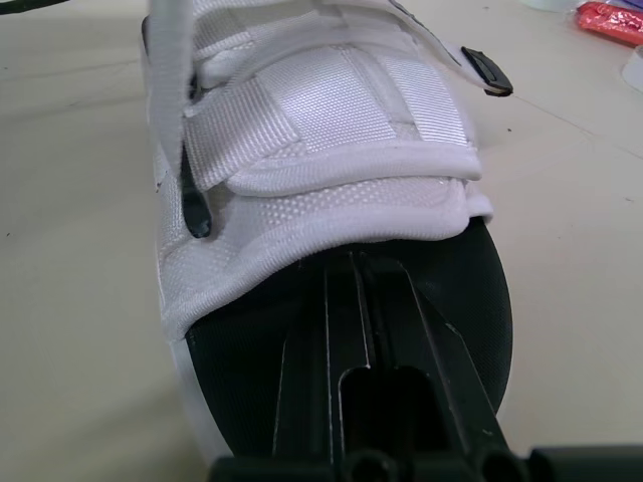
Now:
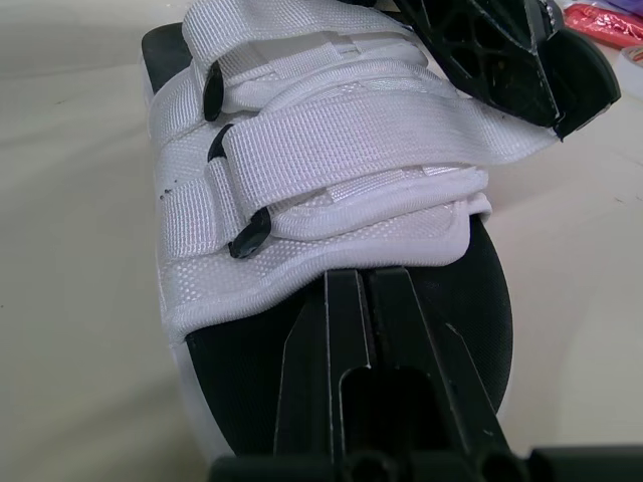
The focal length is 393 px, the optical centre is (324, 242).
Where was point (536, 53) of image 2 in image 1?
moved
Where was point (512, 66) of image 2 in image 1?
moved
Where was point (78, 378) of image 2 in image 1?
[84, 381]
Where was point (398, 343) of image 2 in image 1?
on the gripper
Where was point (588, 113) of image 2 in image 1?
moved
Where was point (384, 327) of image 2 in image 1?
on the gripper
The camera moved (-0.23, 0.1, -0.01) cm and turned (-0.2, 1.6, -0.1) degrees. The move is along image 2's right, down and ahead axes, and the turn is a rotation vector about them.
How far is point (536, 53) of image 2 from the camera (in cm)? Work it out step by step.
Match in image 1: it moved, so can't triangulate
Depth: about 10.0 cm
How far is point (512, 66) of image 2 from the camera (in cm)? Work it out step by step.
Match in image 1: it moved, so can't triangulate
Depth: about 10.6 cm
